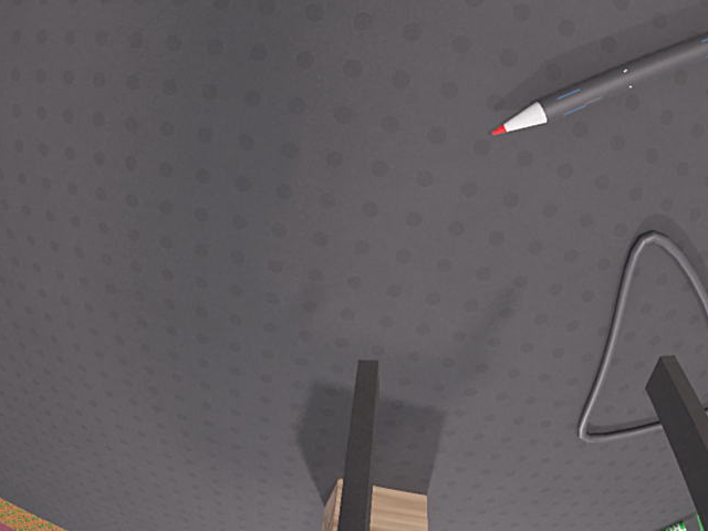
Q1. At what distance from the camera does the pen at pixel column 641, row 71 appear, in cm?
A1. Estimated at 13.5 centimeters.

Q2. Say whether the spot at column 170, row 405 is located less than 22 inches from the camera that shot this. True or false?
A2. True.

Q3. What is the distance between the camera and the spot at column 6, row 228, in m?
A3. About 0.212 meters from the camera.

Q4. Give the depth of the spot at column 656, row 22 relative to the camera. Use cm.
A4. Close to 13.2 centimeters.

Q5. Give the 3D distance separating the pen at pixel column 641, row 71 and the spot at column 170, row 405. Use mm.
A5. 304 millimeters

